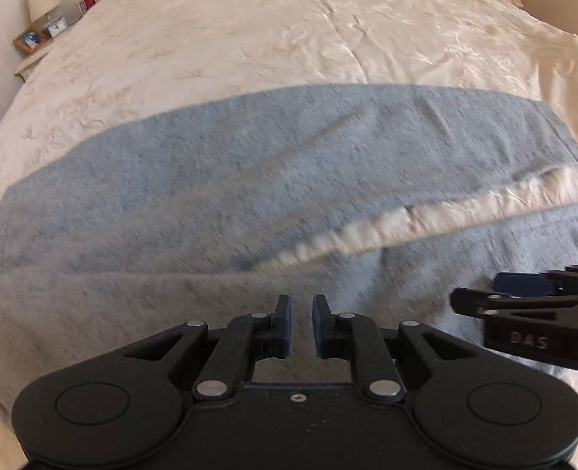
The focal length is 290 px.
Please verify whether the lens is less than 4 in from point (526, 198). No
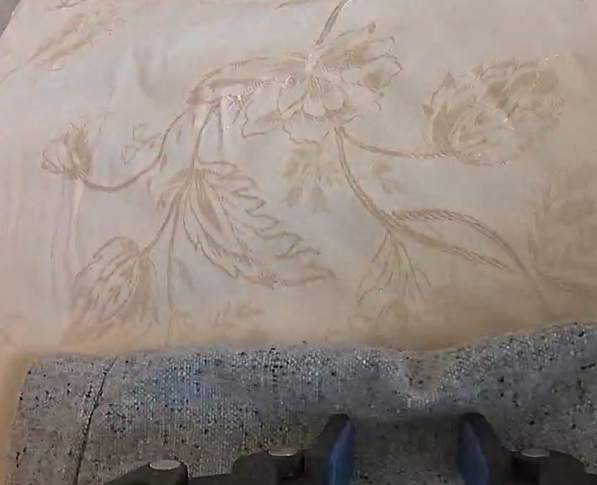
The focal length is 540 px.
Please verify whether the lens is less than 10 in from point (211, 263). Yes
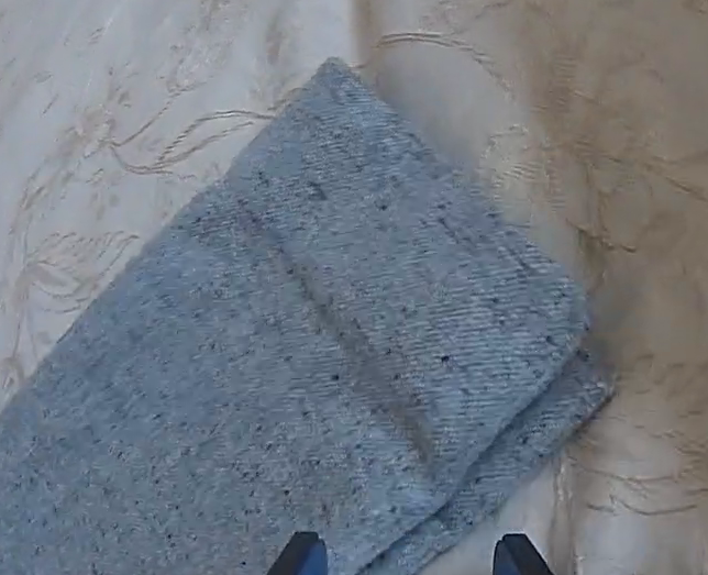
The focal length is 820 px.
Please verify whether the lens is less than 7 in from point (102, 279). No
